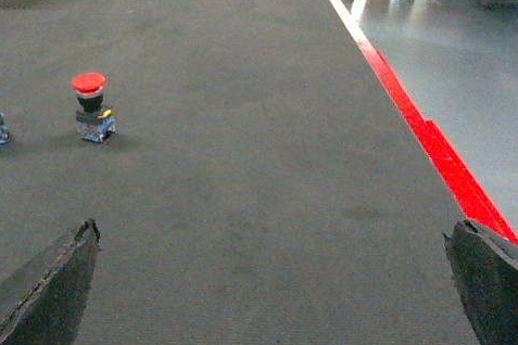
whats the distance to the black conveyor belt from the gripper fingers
The fingertips are 0.344 metres from the black conveyor belt.
